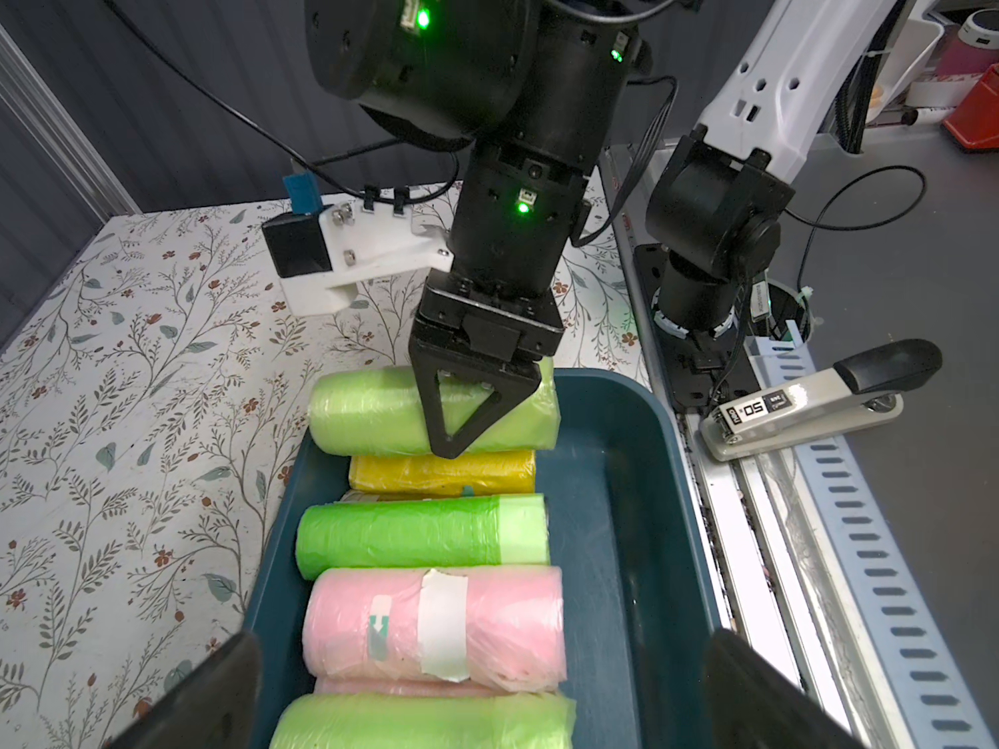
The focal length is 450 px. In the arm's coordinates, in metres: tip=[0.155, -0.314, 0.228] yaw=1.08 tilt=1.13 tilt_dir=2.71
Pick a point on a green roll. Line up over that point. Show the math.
Green roll: at (356, 745)
Where the gripper would land: (518, 710)
Offset right in the picture: about -0.072 m
Offset up in the picture: about -0.010 m
Picture right, in the arm's axes = (cos(yaw), sin(yaw)) = (cos(1.08), sin(1.08)) = (0.471, 0.882)
Picture up, in the arm's axes = (-sin(yaw), cos(yaw)) = (-0.882, 0.471)
Move = offset right * picture right + offset up * picture up = -0.072 * (0.471, 0.882) + (-0.010) * (-0.882, 0.471) = (-0.025, -0.068) m
New position = tip + move = (0.155, -0.314) + (-0.025, -0.068) = (0.130, -0.382) m
Length of the move = sqrt((-0.025)^2 + (-0.068)^2) = 0.072 m
Already lined up (within 0.02 m)? 0.072 >= 0.02, so no
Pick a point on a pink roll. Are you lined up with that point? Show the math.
Pink roll: at (365, 634)
Where the gripper would land: (518, 710)
Offset right in the picture: about -0.073 m
Offset up in the picture: about 0.031 m
Picture right, in the arm's axes = (cos(yaw), sin(yaw)) = (cos(1.08), sin(1.08)) = (0.471, 0.882)
Picture up, in the arm's axes = (-sin(yaw), cos(yaw)) = (-0.882, 0.471)
Move = offset right * picture right + offset up * picture up = -0.073 * (0.471, 0.882) + 0.031 * (-0.882, 0.471) = (-0.062, -0.050) m
New position = tip + move = (0.155, -0.314) + (-0.062, -0.050) = (0.093, -0.364) m
Length of the move = sqrt((-0.062)^2 + (-0.050)^2) = 0.080 m
Lined up (within 0.02 m)? 0.080 >= 0.02, so no
